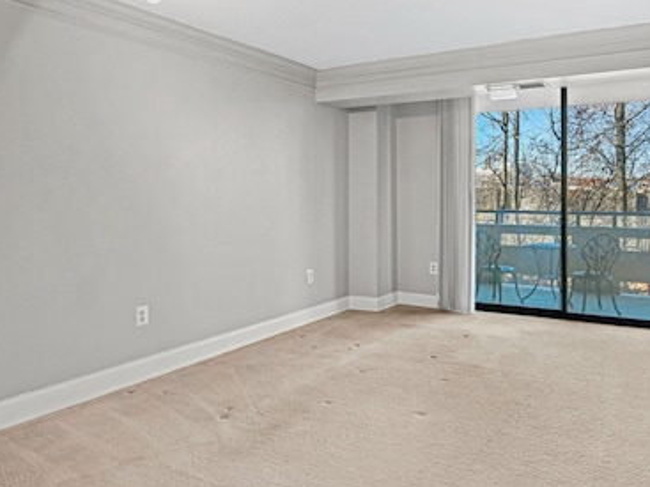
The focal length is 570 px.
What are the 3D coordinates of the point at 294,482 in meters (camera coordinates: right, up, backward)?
(-0.11, -0.98, -2.48)

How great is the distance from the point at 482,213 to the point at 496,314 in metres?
1.04

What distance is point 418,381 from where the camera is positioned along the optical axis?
364 centimetres

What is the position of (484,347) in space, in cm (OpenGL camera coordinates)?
(123, -79, -434)

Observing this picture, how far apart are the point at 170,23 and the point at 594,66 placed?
2.92 meters

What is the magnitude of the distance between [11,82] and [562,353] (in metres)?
3.89

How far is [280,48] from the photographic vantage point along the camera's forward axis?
439 cm

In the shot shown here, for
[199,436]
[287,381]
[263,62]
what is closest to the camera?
[199,436]

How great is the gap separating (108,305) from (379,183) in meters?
2.95

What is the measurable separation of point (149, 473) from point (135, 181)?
180 centimetres

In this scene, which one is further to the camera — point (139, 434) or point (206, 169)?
point (206, 169)

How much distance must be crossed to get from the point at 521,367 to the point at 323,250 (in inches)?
88.5

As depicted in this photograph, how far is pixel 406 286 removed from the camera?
239 inches

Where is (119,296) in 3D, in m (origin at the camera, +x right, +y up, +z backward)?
(-1.23, -0.31, -3.69)

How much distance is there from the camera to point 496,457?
8.49 feet

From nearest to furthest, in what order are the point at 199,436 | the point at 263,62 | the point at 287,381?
the point at 199,436
the point at 287,381
the point at 263,62

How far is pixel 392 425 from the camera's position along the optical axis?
299 centimetres

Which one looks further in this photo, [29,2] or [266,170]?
[266,170]

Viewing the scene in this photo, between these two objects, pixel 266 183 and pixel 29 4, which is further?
pixel 266 183

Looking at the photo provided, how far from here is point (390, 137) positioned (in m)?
5.83

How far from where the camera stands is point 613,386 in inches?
134

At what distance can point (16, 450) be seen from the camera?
9.52ft

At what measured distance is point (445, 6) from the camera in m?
3.30
